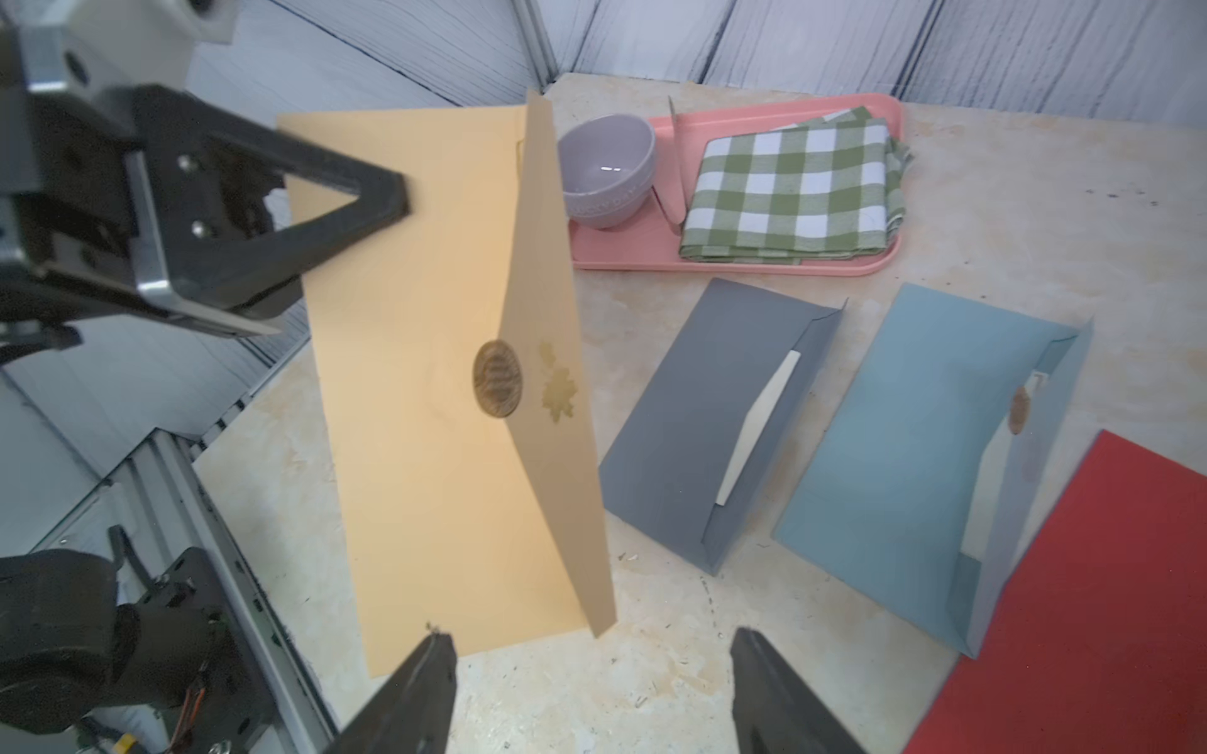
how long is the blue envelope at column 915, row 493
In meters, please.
0.21
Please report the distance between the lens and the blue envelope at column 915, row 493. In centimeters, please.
26
